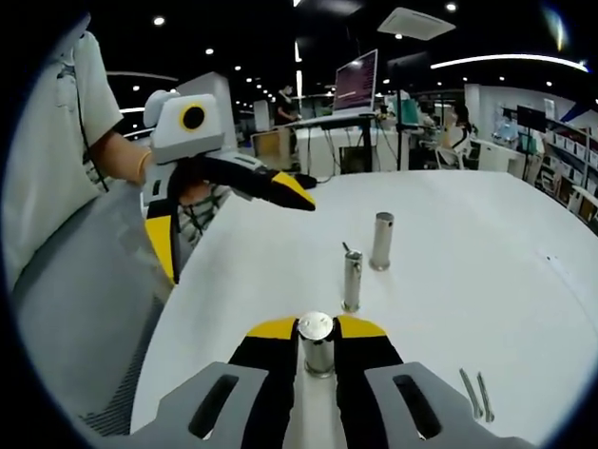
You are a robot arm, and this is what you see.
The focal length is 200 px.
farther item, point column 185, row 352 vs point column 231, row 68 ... Point column 231, row 68.
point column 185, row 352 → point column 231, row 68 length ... 527.5 cm.
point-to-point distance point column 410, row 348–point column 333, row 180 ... 45.5 cm.
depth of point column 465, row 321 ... 12.5 cm.
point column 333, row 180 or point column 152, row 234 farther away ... Point column 333, row 180.
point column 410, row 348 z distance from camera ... 12.4 cm.
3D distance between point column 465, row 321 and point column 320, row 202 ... 32.9 cm.
